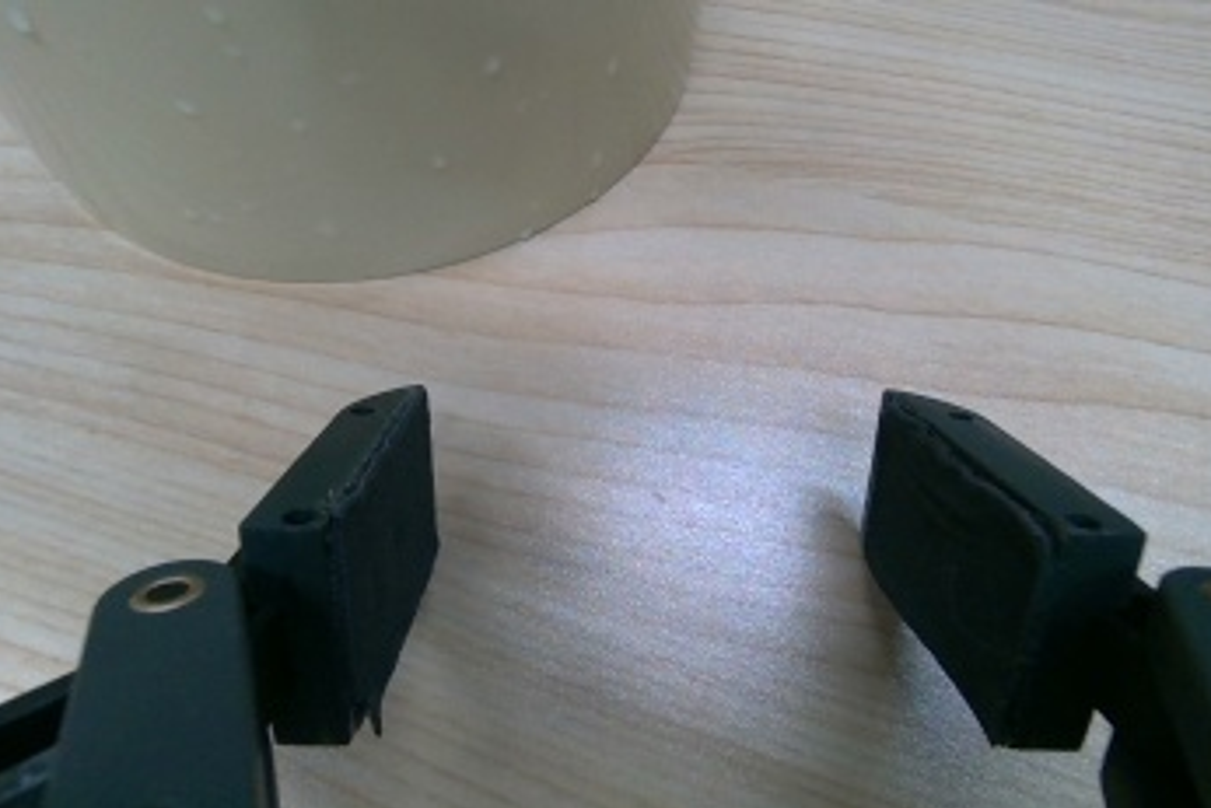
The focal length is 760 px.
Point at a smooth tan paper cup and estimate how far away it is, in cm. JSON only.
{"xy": [295, 138], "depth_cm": 9.9}
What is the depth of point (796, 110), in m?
0.149
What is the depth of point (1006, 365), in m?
0.121
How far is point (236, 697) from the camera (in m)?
0.052
